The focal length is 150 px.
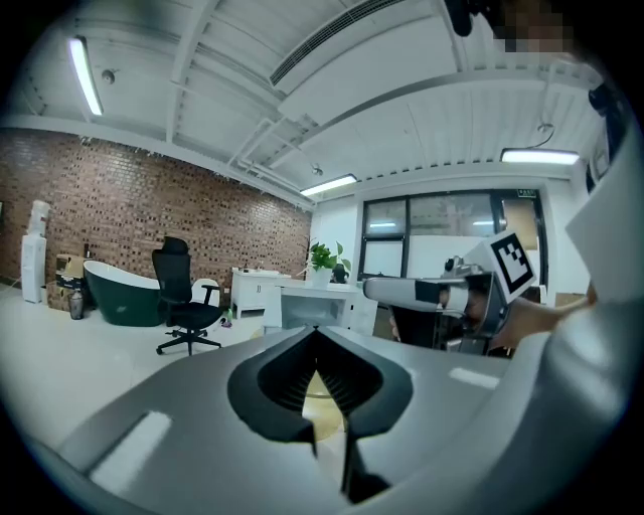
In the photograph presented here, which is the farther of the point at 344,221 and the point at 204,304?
the point at 344,221

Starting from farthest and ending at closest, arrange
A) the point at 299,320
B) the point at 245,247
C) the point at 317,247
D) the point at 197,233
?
the point at 245,247
the point at 197,233
the point at 299,320
the point at 317,247

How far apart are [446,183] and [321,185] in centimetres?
221.8

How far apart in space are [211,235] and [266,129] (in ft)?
6.107

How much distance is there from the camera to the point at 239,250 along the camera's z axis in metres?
2.639

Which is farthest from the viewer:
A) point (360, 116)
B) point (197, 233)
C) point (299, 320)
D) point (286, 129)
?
point (197, 233)

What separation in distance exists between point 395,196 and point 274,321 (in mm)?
3363

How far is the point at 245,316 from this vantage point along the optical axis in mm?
2368

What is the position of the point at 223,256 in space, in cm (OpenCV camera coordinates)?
(-169.3, 2.6, 242.5)

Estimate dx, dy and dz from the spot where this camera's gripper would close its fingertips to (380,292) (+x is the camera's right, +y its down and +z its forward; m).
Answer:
(0.056, -0.015, 0.041)

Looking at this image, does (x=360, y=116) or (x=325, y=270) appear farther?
(x=360, y=116)

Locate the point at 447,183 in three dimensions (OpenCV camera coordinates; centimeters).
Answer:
(220.1, -124.9, 203.4)

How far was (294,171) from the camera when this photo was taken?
9.364ft

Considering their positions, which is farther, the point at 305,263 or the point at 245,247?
the point at 305,263

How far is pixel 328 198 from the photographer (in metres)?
3.526

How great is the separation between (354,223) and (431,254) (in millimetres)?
1614

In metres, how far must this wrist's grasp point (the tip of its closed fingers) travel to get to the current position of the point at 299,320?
0.725

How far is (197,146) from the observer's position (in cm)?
190.4

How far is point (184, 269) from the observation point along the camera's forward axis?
131.9 cm

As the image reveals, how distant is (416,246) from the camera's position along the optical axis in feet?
8.350

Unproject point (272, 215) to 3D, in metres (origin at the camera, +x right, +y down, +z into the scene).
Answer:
(-1.018, -0.850, 3.106)

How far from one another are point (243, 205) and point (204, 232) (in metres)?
0.864

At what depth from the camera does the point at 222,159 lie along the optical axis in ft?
7.493

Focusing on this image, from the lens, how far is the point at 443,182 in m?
2.065

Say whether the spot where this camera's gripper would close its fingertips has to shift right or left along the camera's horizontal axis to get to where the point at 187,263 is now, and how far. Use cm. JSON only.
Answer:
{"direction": "left", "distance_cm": 146.7}

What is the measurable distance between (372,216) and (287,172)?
2.043 metres

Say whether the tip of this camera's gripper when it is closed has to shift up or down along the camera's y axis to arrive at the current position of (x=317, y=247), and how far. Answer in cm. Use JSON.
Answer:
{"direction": "up", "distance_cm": 8.6}
